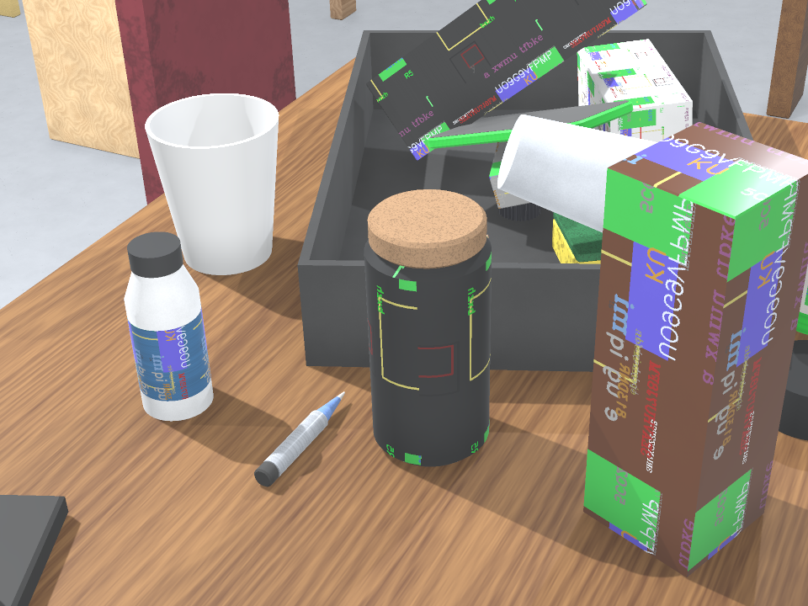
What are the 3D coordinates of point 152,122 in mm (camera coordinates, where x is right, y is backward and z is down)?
(-175, -852, -126)

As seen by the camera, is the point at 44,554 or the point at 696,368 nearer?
the point at 696,368

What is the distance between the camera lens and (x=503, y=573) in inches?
24.55

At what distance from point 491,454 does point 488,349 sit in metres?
0.07

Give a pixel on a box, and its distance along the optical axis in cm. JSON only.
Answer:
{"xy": [693, 339], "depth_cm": 54.9}

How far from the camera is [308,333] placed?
2.517 feet

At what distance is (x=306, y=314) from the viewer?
29.89 inches

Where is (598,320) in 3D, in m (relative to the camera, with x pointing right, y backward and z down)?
(0.094, -0.591, 0.008)

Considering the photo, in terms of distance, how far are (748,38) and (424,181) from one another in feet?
8.93

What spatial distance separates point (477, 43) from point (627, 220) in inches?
15.98

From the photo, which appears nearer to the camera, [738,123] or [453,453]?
[453,453]

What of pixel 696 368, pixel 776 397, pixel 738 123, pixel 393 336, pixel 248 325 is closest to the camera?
pixel 696 368

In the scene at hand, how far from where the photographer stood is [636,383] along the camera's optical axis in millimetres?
588

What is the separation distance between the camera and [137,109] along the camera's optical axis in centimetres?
210.5

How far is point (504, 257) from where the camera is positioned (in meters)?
0.88

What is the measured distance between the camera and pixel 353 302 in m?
0.75

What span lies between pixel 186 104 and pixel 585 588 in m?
0.46

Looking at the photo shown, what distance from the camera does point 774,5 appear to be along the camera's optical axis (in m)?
3.67
